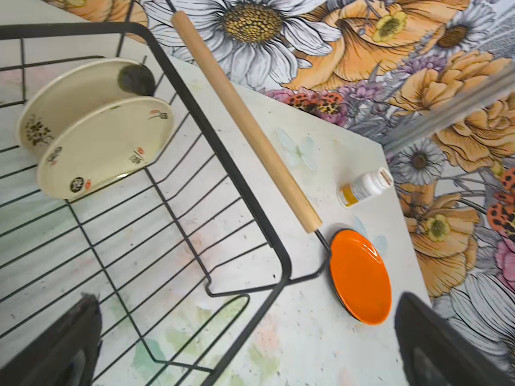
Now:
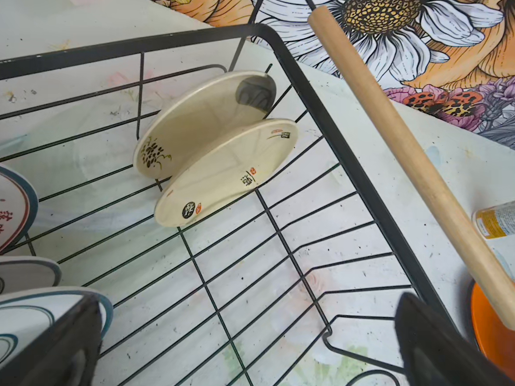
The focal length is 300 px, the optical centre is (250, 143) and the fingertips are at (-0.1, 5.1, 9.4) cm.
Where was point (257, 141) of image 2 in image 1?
[138, 120]
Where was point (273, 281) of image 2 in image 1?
[158, 243]
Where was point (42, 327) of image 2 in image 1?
out of view
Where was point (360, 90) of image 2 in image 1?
[209, 74]
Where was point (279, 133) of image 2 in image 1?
[157, 114]
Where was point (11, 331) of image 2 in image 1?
out of view
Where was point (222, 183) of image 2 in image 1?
[110, 161]
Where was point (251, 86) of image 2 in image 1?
[132, 76]
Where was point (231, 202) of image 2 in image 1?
[120, 179]
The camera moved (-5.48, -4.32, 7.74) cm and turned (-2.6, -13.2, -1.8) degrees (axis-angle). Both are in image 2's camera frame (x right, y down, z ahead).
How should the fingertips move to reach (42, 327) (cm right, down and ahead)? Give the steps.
Same point in image 1: out of view, so can't triangulate
Depth: about 18.6 cm
Right of the camera: about -12.9 cm
Down from the camera: about 10.7 cm
From the fingertips = (right, down, depth) - fingertips = (-12.9, 10.7, 18.6) - (-0.1, 5.1, 9.4) = (-12.8, 5.6, 9.2) cm
Would closing now pinch that exact spot? no
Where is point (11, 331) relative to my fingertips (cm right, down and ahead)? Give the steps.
Same point in image 1: out of view, so can't triangulate
Depth: about 17.0 cm
Right of the camera: about -13.6 cm
Down from the camera: about 10.0 cm
From the fingertips = (right, down, depth) - fingertips = (-13.6, 10.0, 17.0) - (-0.1, 5.1, 9.4) = (-13.5, 4.9, 7.6) cm
Would closing now pinch that exact spot? no
